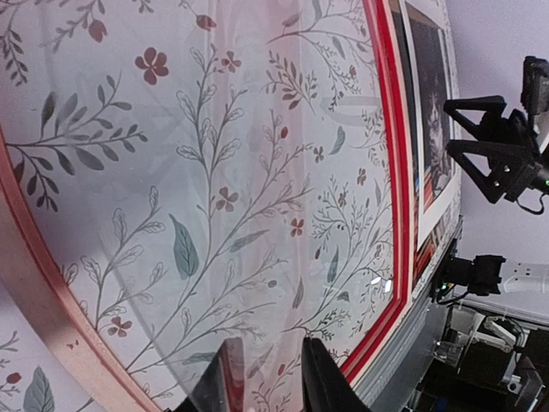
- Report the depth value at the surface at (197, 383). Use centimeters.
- 15.5 cm
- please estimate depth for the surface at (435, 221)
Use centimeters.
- 45.3 cm
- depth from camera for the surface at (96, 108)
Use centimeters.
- 10.3 cm
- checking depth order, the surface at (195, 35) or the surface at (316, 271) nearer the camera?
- The surface at (195, 35)
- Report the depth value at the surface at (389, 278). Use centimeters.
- 34.2 cm
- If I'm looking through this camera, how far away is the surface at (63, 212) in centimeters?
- 9.8 cm
